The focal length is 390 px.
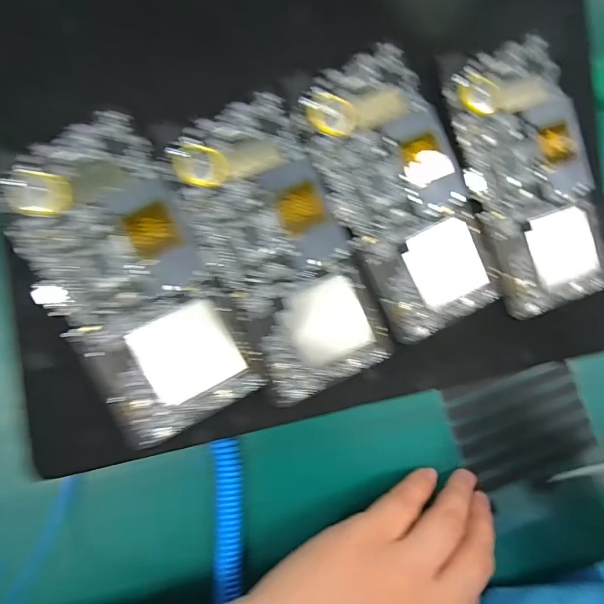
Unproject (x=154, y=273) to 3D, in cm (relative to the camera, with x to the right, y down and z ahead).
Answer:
(-7.2, -1.4, 19.7)

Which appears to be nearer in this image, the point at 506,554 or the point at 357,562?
the point at 357,562

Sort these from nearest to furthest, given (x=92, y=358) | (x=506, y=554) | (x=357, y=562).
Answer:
(x=357, y=562), (x=92, y=358), (x=506, y=554)

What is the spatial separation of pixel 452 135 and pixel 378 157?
4.5cm

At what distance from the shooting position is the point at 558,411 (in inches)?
9.33

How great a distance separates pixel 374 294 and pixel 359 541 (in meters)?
0.124

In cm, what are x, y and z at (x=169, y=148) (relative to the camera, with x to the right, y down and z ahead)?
(-6.6, -7.7, 20.3)

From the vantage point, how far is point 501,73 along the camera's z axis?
22.8 cm

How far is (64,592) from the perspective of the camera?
181 mm

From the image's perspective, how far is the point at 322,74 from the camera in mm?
212

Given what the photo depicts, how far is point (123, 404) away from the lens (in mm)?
189

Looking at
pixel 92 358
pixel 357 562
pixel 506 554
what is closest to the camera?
pixel 357 562

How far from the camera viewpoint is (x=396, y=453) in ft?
0.780

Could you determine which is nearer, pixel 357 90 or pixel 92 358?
pixel 92 358

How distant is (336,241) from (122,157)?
11.4 cm

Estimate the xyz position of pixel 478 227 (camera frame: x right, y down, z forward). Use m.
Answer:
(0.105, -0.044, 0.225)

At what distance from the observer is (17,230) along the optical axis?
0.627 feet

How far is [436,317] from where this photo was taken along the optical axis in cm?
22.3

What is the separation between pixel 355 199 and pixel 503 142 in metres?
0.098

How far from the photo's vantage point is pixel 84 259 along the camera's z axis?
0.196 metres

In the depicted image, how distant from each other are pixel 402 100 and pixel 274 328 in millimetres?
146

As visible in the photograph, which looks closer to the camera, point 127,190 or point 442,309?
point 127,190
